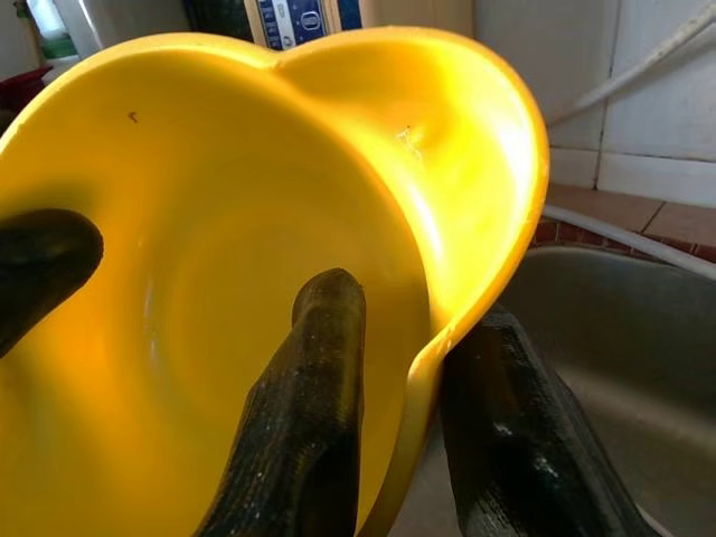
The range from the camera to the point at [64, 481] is 0.124 meters.
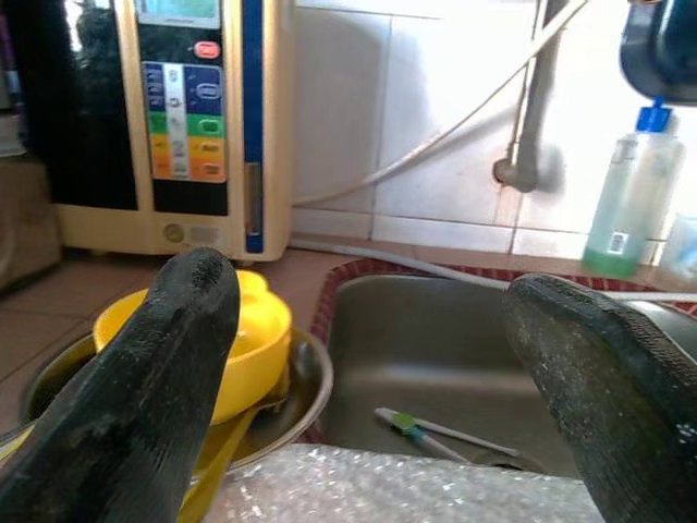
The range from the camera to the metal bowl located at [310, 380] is 0.270 meters.
